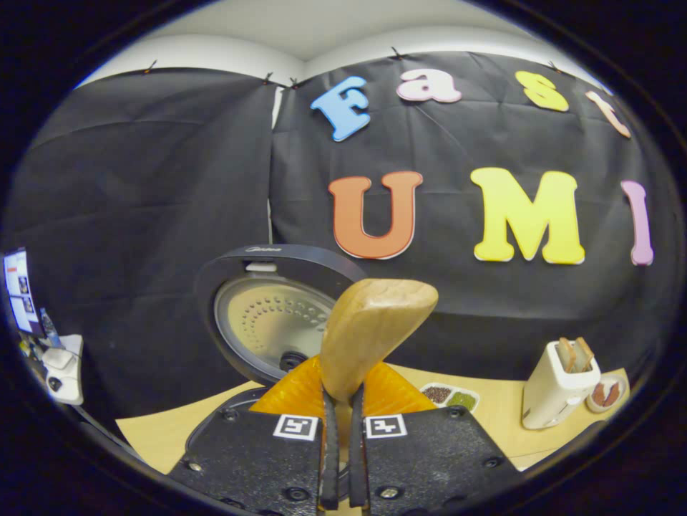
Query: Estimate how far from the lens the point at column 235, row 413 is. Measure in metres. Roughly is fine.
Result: approximately 0.06 metres
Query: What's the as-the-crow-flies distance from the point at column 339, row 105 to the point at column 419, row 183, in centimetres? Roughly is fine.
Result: approximately 50 centimetres
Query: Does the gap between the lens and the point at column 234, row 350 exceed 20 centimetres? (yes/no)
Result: yes
